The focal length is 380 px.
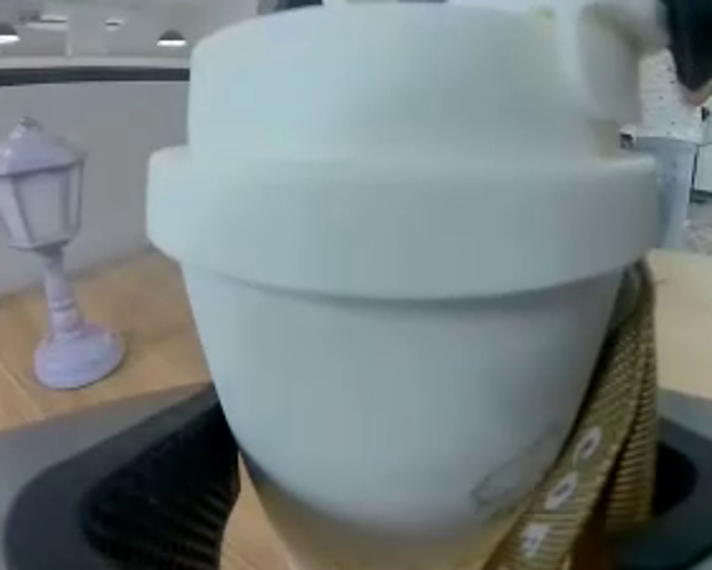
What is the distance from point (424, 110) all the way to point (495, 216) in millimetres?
18

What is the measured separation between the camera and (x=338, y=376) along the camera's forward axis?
0.223ft

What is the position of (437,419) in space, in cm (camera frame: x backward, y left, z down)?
(-7.0, -1.4, 2.5)

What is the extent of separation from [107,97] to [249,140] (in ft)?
1.755

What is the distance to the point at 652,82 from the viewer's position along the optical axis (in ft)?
3.077

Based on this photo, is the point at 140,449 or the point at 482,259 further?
the point at 140,449

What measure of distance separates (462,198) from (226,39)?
48 mm

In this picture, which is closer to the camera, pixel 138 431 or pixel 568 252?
pixel 568 252

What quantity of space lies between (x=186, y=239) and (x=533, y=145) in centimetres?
6.1

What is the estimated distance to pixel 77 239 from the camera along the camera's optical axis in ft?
1.495

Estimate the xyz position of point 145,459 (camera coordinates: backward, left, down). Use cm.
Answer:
(-8.3, 4.8, 4.1)

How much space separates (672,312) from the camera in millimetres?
323

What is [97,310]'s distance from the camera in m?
0.376

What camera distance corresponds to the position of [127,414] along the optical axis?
99 millimetres

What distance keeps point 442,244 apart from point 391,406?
0.033 meters

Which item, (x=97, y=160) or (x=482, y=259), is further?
(x=97, y=160)

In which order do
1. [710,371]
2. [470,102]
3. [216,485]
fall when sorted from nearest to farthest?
1. [470,102]
2. [216,485]
3. [710,371]

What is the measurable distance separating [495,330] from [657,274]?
0.490 meters

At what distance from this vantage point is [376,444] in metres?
0.076

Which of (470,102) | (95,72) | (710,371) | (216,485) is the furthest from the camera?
(95,72)

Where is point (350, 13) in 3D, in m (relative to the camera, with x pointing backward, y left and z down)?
(-0.046, 0.002, -0.038)

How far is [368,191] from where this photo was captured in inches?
1.98

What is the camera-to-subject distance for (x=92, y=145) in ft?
1.431
